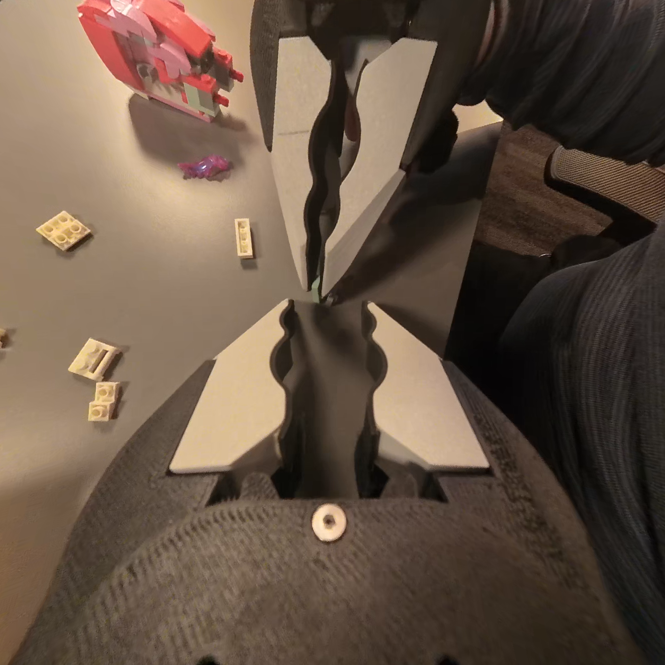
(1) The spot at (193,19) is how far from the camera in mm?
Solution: 152 millimetres
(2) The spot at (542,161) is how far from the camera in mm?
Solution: 1261 millimetres
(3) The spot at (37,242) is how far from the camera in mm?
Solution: 141 millimetres
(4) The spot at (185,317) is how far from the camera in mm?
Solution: 143 millimetres
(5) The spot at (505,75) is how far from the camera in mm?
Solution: 172 millimetres
